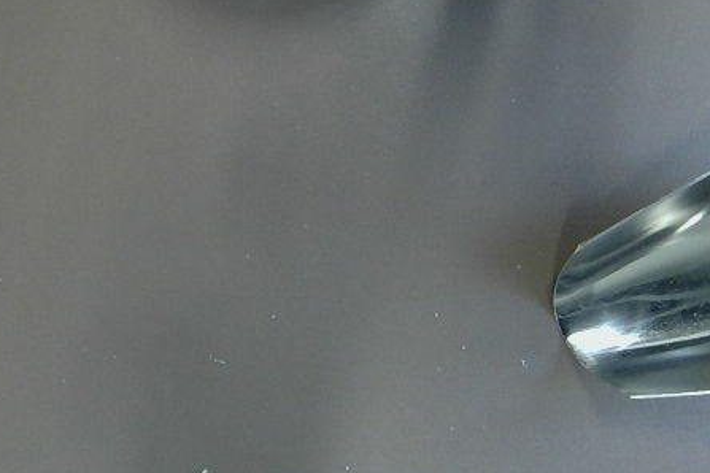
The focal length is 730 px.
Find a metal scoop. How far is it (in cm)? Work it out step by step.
Location: (690, 300)
Edges: (684, 186), (684, 394)
Span in the image = 394 - 186 = 208 px
Real span ≈ 8.8 cm
Distance = focal length * real span / span in the image = 730 * 8.8 / 208 = 30.9 cm
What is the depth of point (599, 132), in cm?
33.8
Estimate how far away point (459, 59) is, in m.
0.344
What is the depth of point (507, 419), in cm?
32.8
